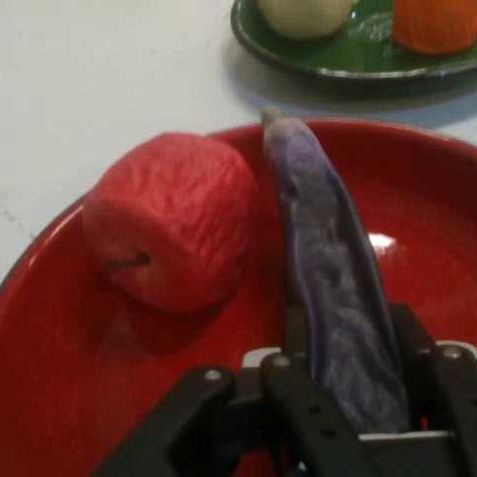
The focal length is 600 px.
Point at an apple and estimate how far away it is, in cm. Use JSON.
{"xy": [172, 220], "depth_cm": 22.9}
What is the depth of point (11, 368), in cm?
23.1
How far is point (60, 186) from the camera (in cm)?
35.6
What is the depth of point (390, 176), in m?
0.30
